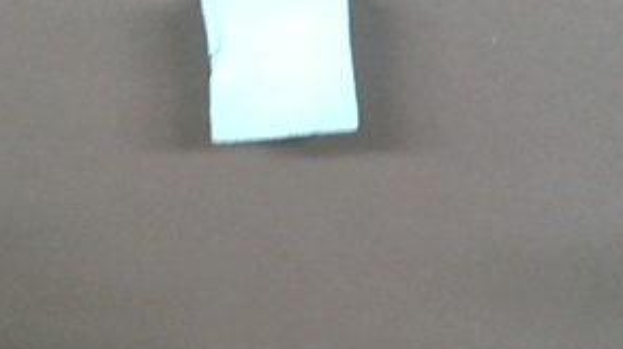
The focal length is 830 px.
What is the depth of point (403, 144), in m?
0.386
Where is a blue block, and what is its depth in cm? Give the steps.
Pixel: (279, 54)
Endpoints: (208, 62), (351, 51)
Size in pixels = √((351 - 208)² + (62 - 51)²) = 143 px
True size ≈ 5.9 cm
Distance from the camera = focal length · true size / size in pixels = 830 · 5.9 / 143 = 34.2 cm
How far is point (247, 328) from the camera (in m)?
0.406
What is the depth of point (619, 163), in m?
0.388
